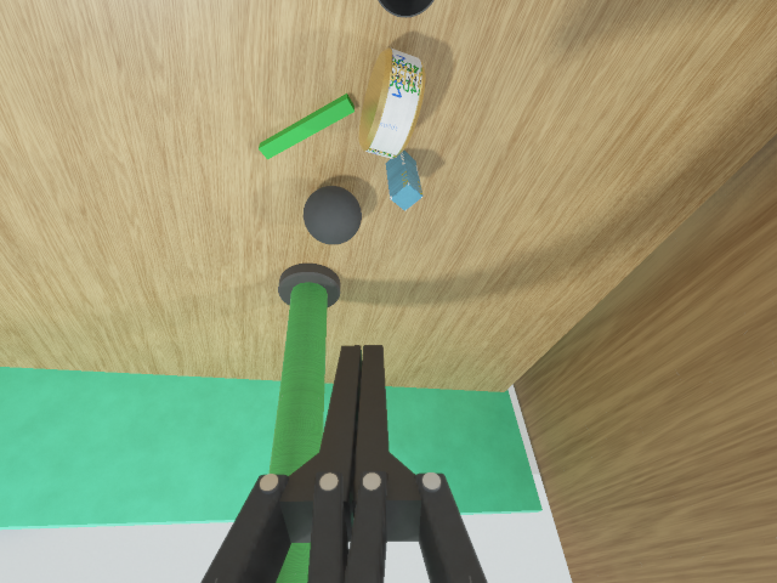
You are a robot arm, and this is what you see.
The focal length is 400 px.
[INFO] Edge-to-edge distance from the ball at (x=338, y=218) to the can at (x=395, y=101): 6.7 centimeters
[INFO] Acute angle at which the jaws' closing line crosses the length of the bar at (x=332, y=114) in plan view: 26°
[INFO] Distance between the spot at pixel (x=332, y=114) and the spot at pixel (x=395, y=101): 9.7 centimeters
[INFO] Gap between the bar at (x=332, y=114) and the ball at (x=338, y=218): 5.2 centimeters
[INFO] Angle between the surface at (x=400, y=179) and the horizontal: 90°
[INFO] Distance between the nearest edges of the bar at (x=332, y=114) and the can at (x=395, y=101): 0.7 centimeters
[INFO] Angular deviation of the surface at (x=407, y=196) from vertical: 89°
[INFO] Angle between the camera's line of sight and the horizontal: 40°
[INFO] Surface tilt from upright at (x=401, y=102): 60°
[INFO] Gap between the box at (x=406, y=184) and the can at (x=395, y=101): 2.7 centimeters
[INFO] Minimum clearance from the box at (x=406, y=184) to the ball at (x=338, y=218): 4.4 centimeters
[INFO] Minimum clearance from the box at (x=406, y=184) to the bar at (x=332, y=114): 6.8 centimeters
